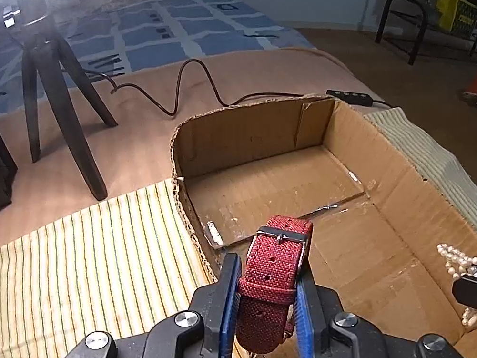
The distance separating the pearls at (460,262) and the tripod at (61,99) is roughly 13 inches.
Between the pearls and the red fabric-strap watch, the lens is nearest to the red fabric-strap watch.
